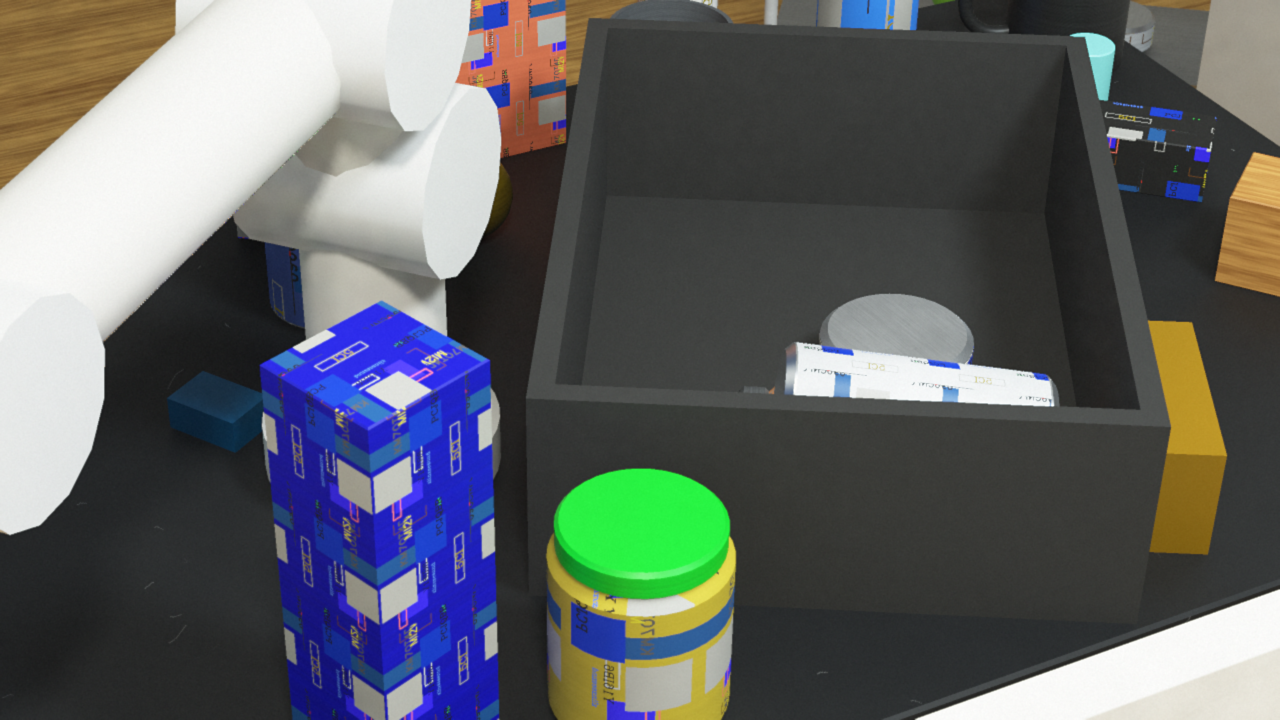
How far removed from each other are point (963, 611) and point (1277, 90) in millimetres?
815

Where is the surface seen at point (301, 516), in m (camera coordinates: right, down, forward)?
(-0.141, 0.065, 0.987)

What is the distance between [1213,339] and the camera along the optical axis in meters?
1.370

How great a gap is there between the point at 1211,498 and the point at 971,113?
0.348 metres

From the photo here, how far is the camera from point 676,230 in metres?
1.456

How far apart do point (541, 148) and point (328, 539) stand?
1.988 ft

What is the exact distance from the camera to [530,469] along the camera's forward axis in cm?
112.8

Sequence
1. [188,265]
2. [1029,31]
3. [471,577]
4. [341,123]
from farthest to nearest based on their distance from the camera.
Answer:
[1029,31]
[188,265]
[341,123]
[471,577]

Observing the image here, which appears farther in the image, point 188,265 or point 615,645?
point 188,265

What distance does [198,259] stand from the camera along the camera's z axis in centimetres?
142.6

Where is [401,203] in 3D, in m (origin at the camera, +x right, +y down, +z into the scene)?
(-0.112, -0.073, 1.105)

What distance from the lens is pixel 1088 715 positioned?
64.8 centimetres

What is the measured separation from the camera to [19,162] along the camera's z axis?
305.4cm

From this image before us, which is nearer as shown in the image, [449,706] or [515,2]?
[449,706]

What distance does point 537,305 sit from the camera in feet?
4.559

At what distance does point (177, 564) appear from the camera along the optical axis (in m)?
1.189

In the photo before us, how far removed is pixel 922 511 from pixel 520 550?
0.690 feet
